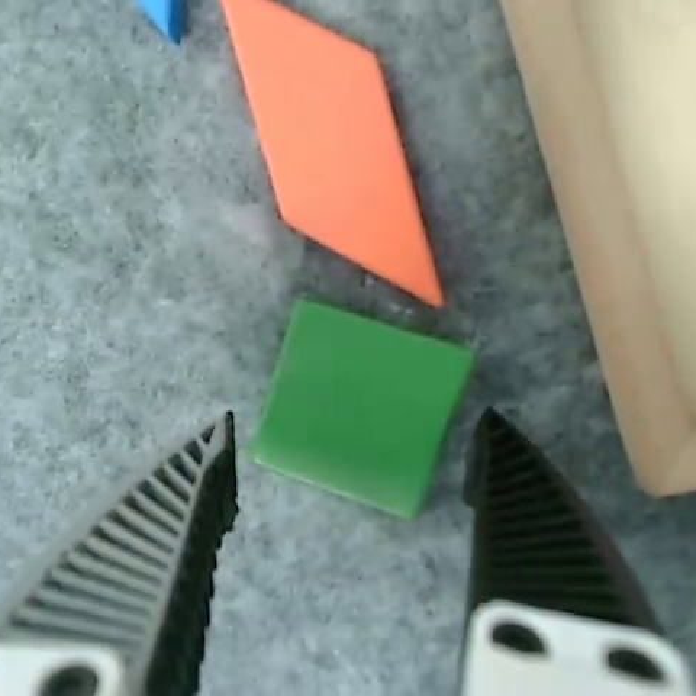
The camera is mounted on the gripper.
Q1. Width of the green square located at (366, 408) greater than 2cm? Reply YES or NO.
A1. YES.

